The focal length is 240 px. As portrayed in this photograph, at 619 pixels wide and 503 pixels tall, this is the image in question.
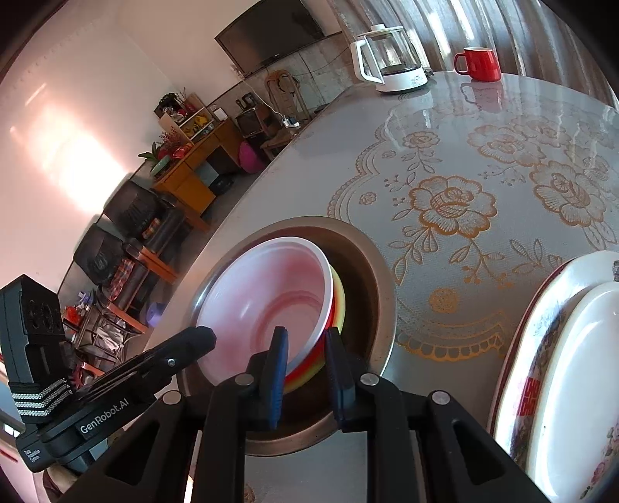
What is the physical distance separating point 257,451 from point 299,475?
0.060 metres

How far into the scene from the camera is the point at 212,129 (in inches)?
90.62

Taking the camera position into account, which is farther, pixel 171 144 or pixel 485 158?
pixel 171 144

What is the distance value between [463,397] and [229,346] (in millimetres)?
173

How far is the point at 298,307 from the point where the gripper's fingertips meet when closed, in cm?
5.7

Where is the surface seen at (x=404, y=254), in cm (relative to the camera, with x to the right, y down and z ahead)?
(8.3, -1.4, 18.6)

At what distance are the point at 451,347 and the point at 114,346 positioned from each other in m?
2.911

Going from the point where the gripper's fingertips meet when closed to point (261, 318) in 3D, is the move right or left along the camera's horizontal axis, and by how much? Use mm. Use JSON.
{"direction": "left", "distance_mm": 38}

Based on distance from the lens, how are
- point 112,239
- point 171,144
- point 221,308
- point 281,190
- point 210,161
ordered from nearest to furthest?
point 221,308, point 281,190, point 112,239, point 171,144, point 210,161

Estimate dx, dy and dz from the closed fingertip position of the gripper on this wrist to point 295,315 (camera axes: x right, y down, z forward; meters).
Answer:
(-0.008, -0.001, 0.054)

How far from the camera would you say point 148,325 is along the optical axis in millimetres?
1977

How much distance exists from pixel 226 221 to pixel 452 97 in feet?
1.633

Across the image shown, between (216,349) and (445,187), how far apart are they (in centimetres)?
26.1

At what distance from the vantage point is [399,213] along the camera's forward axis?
21.3cm

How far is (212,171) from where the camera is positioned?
278.6cm

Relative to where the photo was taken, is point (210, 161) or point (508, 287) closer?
point (508, 287)

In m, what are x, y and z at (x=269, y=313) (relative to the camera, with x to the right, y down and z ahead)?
(-0.029, 0.036, 0.197)

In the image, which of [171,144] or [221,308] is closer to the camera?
[221,308]

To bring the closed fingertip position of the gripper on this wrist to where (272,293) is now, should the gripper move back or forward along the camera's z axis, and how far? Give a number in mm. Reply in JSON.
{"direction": "forward", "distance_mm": 69}

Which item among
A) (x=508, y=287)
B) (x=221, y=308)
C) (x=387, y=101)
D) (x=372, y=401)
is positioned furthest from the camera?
(x=387, y=101)

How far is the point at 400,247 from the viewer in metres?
0.191

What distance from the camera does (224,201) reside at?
8.421ft

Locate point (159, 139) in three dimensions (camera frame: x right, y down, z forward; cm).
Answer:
(-174.8, -158.4, 217.6)

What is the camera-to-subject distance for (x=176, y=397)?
0.066 meters

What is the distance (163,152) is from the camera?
2.104 m

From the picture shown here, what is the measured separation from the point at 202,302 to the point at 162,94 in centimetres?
331.1

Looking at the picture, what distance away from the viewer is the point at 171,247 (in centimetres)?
234.4
